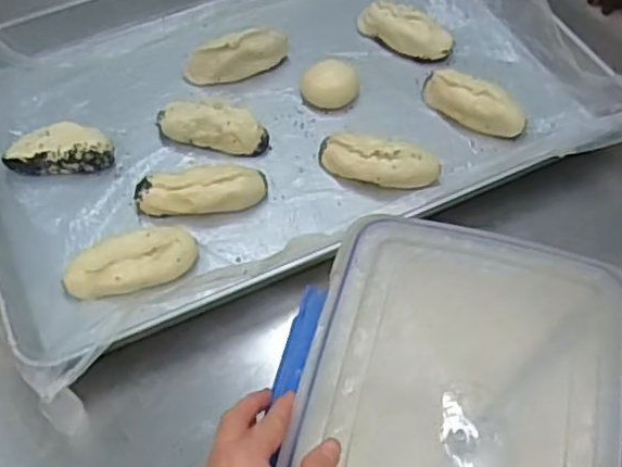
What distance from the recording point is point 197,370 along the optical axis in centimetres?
59.1

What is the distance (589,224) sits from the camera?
707 millimetres

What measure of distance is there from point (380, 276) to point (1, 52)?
50.1 centimetres

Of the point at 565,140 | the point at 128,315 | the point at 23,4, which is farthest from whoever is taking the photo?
the point at 23,4

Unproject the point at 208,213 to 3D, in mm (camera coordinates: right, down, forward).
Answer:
(-94, -18, 662)

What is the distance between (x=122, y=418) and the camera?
22.30 inches

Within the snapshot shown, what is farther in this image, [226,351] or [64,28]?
[64,28]

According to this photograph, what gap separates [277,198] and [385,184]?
4.07 inches

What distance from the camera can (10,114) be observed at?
735 millimetres

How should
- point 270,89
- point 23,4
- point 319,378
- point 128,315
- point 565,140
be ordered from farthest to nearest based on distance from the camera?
point 23,4
point 270,89
point 565,140
point 128,315
point 319,378

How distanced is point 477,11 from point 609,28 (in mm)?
1788

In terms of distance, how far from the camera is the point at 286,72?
31.24 inches

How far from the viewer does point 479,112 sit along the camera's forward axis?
2.369 feet

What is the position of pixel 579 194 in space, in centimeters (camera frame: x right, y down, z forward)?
(26.3, -3.8, 72.7)

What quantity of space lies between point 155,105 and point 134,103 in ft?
0.077

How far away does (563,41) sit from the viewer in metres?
0.749

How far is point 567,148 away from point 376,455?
13.83 inches

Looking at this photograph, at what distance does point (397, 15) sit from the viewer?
0.793 m

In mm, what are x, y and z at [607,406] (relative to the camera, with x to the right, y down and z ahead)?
(187, 109, 468)

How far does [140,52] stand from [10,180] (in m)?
0.217

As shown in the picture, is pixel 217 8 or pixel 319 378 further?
pixel 217 8

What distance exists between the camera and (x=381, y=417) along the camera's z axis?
1.522 ft

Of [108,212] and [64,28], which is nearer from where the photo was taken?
[108,212]
